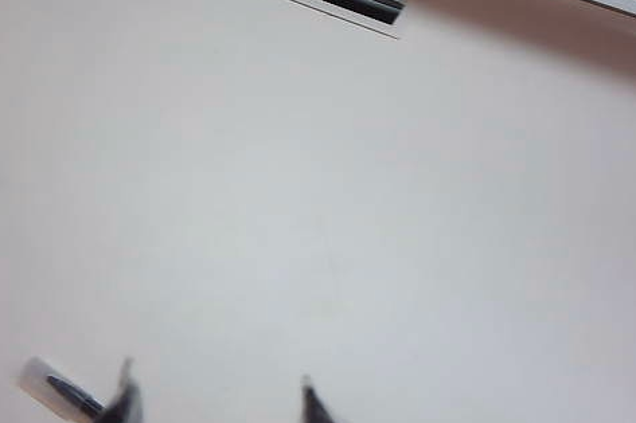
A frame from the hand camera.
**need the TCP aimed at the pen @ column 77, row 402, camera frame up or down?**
Down

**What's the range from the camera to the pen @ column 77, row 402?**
Roughly 0.296 m

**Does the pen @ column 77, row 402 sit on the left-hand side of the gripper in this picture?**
Yep

